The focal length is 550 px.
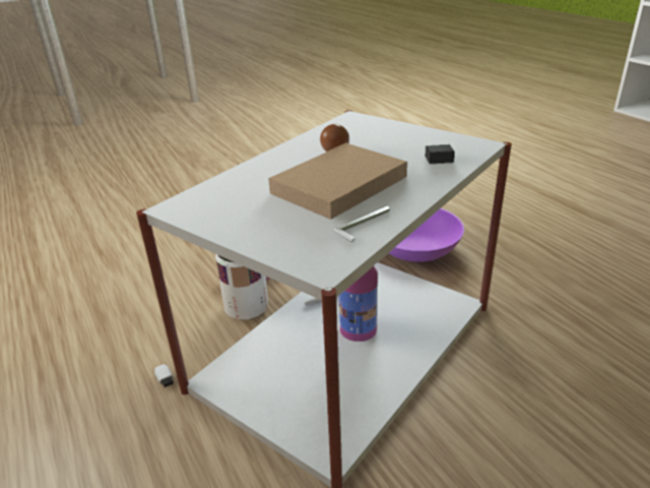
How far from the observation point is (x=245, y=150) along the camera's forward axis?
1.48 meters

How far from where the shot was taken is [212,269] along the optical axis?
1001 millimetres

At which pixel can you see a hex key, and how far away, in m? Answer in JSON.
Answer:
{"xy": [359, 222], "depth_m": 0.560}

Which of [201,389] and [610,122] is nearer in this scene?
[201,389]

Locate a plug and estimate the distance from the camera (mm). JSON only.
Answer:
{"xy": [164, 375], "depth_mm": 762}

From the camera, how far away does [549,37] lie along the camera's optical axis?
98.60 inches

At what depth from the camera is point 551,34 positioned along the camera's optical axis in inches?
100.65

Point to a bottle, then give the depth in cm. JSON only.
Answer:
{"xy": [360, 308], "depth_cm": 77.0}

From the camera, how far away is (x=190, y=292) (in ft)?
3.10

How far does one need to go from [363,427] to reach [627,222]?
743mm

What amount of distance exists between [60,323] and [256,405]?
390mm

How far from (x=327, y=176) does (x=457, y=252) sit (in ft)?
1.58

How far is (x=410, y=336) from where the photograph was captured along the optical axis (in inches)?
31.88

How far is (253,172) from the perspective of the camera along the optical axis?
0.68m

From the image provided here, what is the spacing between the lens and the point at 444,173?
660 mm

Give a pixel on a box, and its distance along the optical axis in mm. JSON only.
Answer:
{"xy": [337, 179], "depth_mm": 608}

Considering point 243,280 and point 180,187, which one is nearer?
point 243,280

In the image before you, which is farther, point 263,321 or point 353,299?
point 263,321

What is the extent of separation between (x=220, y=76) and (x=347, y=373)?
166.8 centimetres

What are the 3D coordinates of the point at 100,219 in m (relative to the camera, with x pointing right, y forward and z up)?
(-0.484, 1.182, 0.054)

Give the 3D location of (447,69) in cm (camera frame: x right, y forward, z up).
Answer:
(46.8, 209.9, 66.6)
